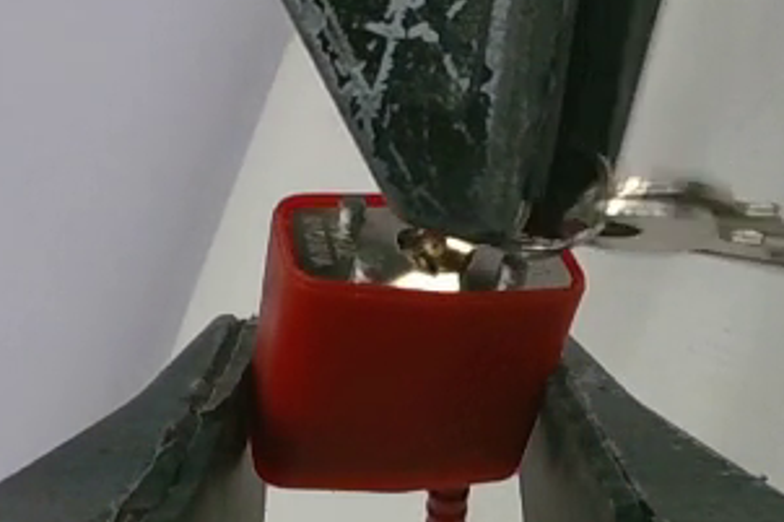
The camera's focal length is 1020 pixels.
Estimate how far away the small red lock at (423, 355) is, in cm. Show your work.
Physical size ≈ 3.3 cm
Endpoints: (257, 332), (549, 374)
Apparent size = √((549 − 257)² + (374 − 332)²) = 295 px
Depth = focal length × physical size ÷ apparent size = 1020 × 3.3 ÷ 295 = 11.4 cm
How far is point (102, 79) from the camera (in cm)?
60.6
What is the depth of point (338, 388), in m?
0.110
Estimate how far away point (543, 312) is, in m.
0.109
